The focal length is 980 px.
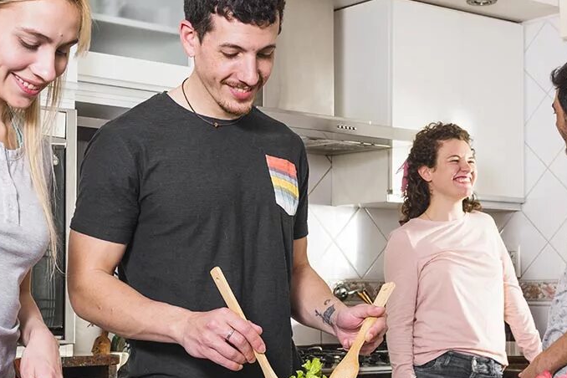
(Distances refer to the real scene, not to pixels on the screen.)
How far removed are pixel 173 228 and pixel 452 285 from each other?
1.51 meters

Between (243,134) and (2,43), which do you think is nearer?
(2,43)

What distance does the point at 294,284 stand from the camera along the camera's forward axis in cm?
186

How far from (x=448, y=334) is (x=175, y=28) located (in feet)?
4.39

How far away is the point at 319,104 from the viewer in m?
3.79

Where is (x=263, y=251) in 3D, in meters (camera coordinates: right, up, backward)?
(-0.04, -0.11, -1.71)

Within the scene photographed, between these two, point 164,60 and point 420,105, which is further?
point 420,105

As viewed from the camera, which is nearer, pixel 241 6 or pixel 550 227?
pixel 241 6

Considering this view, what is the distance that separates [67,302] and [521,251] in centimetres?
220

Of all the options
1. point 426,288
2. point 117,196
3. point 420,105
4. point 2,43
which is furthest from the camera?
point 420,105

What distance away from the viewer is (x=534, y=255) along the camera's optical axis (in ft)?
13.9

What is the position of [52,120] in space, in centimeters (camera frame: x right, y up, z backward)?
(-37, 11, -159)

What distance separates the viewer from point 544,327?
419 centimetres

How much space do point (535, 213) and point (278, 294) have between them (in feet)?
9.08

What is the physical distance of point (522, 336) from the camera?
331cm

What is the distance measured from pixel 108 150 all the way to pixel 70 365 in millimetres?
1230

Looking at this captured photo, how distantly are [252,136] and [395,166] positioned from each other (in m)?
2.13

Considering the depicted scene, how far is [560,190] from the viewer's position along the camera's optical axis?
13.6ft

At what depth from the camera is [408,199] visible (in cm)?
321

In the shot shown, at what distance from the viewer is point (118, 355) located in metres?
2.85

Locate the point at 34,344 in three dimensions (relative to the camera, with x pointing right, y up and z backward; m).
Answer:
(-0.37, -0.23, -1.43)

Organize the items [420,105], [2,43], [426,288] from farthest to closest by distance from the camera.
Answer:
[420,105] → [426,288] → [2,43]

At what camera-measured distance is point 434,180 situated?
3.15 metres
